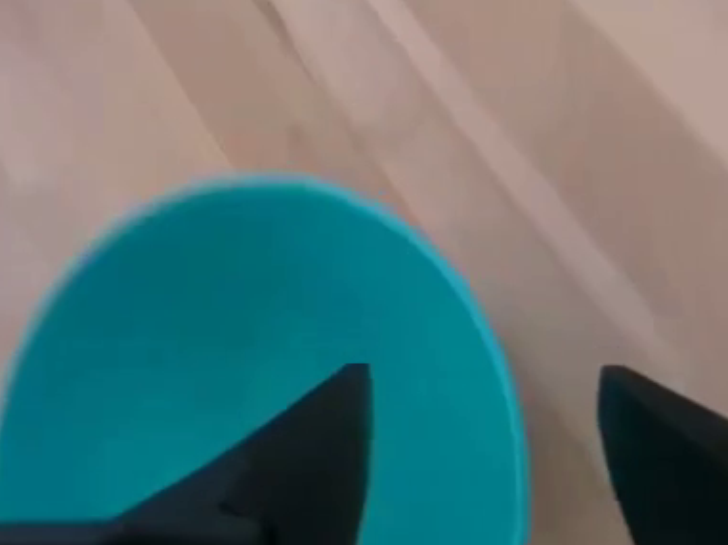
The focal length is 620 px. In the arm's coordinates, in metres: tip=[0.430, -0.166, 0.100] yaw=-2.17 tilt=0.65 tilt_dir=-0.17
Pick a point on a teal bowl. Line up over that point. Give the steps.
Teal bowl: at (268, 282)
Where the gripper would land: (559, 414)
Gap right in the image ≈ -0.089 m
Gap up in the image ≈ 0.041 m
Image right, in the arm's axes = (cos(yaw), sin(yaw)) = (cos(-2.17), sin(-2.17)) = (-0.564, -0.826)
Image up, in the arm's axes = (-sin(yaw), cos(yaw)) = (0.826, -0.564)
Move = gap right × image right + gap up × image up = -0.089 × (-0.564, -0.826) + 0.041 × (0.826, -0.564) = (0.084, 0.050) m
Goal = tip + move = (0.430, -0.166) + (0.084, 0.050) = (0.514, -0.116) m
Length of the move = √(0.084² + 0.050²) = 0.098 m
Lined up before the move (within 0.02 m)? 0.098 ≥ 0.02, so no
